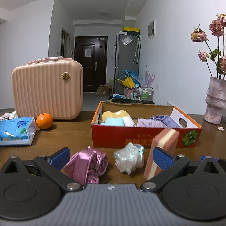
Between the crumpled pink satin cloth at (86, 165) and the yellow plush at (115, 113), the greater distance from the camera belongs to the yellow plush.
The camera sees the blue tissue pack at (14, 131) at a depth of 29.8 cm.
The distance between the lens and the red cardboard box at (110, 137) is 33.6 cm.
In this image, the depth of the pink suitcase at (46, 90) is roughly 44.2 cm.
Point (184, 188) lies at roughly 5.1 cm from the camera.
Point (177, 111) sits 50.0 cm from the camera.
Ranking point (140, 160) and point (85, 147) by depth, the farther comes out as point (85, 147).
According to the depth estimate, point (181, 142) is 34.2 cm from the camera.
